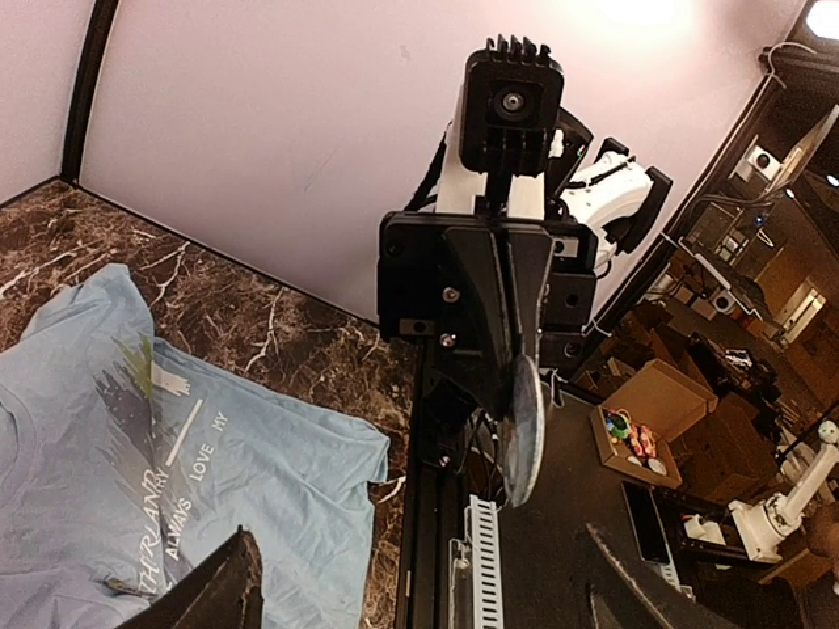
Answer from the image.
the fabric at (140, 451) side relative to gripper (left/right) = left
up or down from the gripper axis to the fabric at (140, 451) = down
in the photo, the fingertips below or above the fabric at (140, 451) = below
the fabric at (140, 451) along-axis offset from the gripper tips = 18.9 cm
